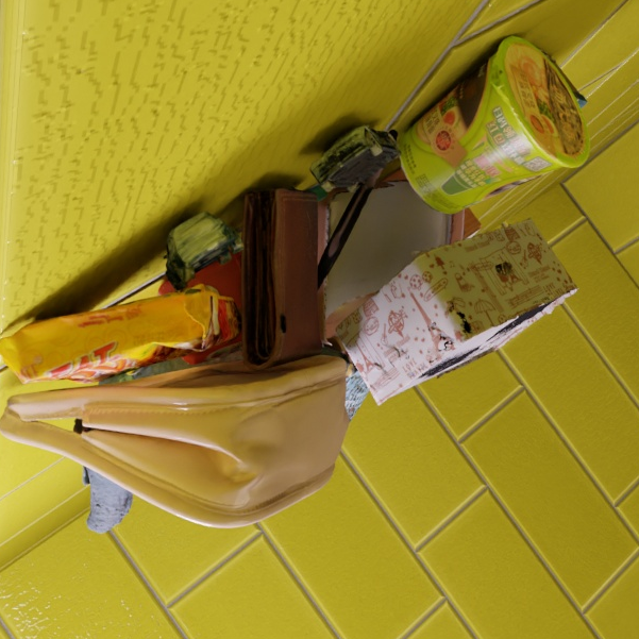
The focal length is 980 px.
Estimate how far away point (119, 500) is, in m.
0.814
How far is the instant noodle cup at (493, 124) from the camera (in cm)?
77.2
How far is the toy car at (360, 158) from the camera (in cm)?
67.3
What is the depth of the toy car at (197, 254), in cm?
61.0
